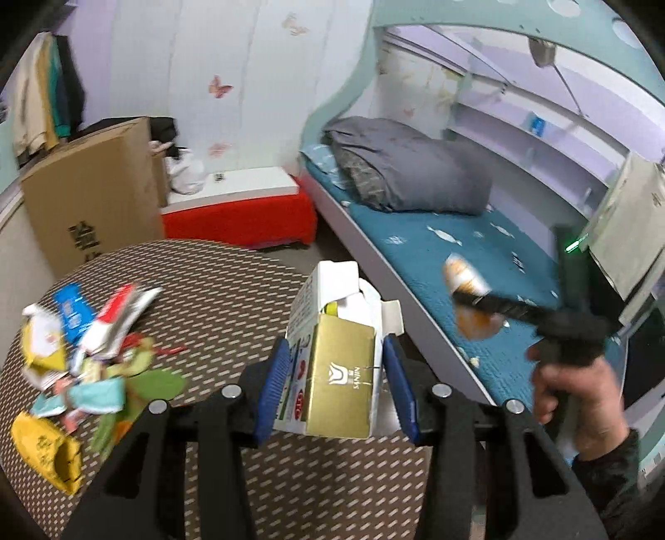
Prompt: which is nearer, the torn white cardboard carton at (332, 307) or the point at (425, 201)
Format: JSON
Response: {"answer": "torn white cardboard carton at (332, 307)"}

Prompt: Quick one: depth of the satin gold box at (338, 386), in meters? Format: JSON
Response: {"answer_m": 0.083}

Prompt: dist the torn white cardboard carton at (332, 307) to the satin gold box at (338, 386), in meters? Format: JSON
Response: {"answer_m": 0.034}

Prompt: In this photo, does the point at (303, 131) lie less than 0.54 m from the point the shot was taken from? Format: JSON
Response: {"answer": false}

